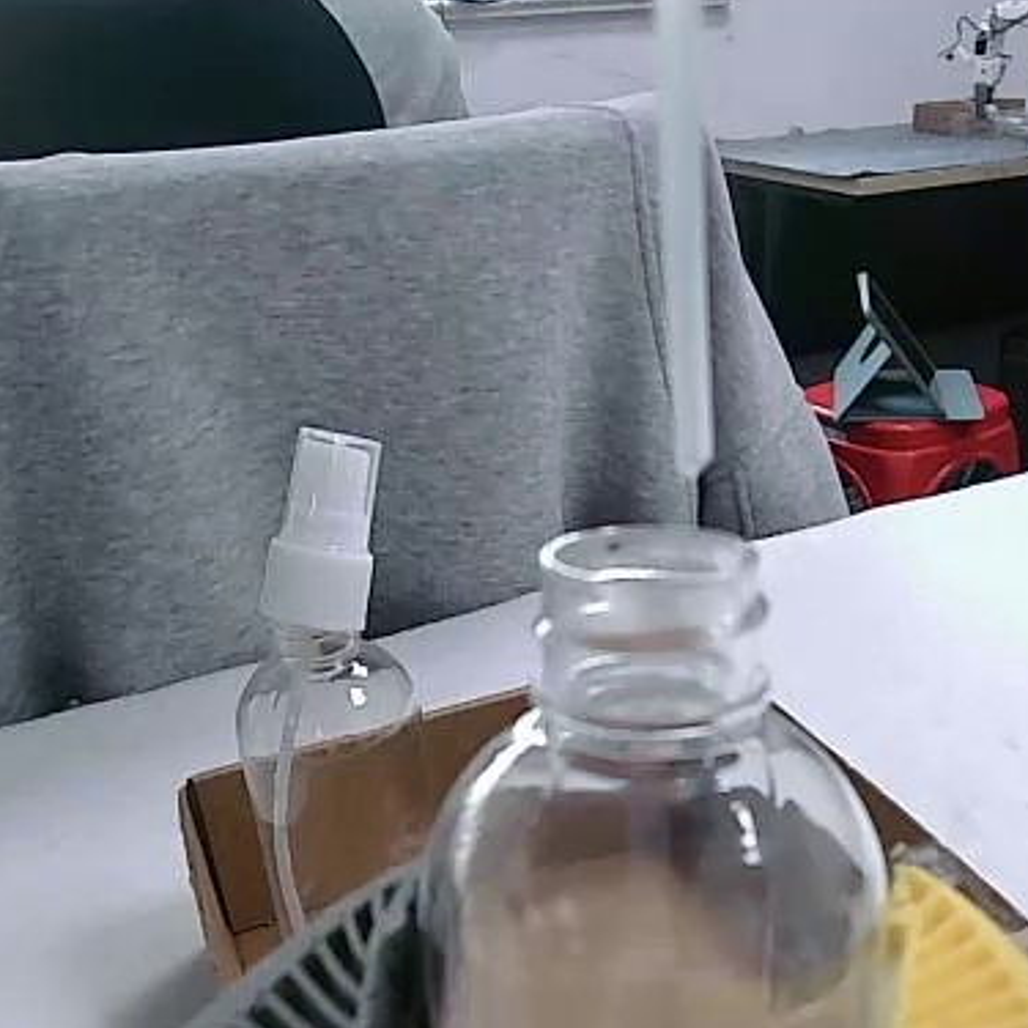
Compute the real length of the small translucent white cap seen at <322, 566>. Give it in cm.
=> I'd guess 4.4 centimetres.
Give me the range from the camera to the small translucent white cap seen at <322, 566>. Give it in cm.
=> About 27.7 centimetres from the camera.
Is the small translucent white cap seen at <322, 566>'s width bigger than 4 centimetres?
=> no
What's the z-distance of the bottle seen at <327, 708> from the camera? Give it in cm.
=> I'd estimate 28.8 centimetres.
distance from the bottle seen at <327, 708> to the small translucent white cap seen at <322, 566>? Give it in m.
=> Approximately 0.034 metres.
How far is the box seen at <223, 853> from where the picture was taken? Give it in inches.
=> The box seen at <223, 853> sits about 13.9 inches away.
